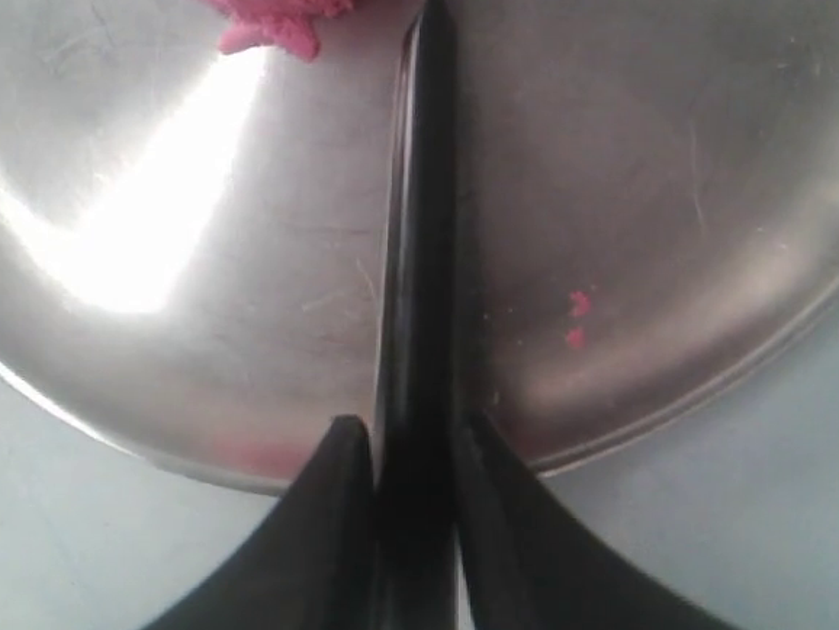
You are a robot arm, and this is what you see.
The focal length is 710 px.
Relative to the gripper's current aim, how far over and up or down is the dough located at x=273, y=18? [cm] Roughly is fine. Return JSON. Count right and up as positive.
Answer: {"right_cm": -2, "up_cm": 8}
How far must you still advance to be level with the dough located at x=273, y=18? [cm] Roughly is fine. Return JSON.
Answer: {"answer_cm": 6}
